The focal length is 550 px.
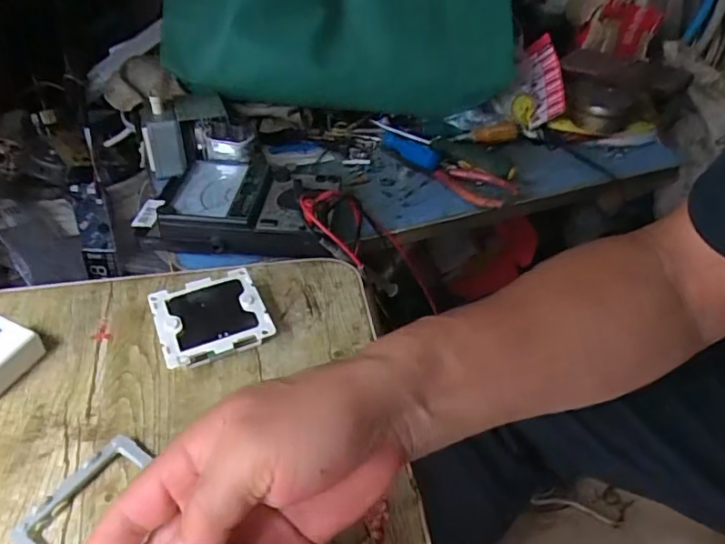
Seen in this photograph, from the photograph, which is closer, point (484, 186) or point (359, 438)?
point (359, 438)

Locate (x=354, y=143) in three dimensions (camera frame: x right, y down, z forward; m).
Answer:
(-0.011, -0.168, 0.717)

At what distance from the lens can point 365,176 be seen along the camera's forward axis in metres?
0.672

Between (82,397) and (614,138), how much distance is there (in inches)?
27.65

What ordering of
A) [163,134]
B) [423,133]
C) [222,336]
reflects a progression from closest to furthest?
1. [222,336]
2. [163,134]
3. [423,133]

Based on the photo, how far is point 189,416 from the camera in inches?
15.54

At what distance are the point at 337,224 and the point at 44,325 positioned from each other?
0.883 ft

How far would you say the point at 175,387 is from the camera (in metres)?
0.413

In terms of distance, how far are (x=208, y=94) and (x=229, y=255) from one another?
0.806ft

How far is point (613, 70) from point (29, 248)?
832 millimetres

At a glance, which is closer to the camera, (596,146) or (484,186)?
(484,186)

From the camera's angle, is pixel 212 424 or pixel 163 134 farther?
pixel 163 134

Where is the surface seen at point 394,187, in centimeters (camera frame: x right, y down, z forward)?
(3.8, -10.0, 65.2)

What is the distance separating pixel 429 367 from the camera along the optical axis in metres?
0.275

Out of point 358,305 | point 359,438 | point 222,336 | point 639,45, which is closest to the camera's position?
point 359,438

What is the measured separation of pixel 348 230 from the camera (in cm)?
54.7

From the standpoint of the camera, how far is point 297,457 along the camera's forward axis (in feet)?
0.739

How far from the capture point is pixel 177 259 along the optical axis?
1.739 ft

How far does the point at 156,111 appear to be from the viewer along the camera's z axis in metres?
0.617

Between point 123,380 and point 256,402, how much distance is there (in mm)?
226

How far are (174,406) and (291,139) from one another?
0.411 meters

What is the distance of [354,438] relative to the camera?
240 millimetres

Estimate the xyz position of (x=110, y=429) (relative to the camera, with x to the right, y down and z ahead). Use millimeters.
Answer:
(-178, 112, 387)
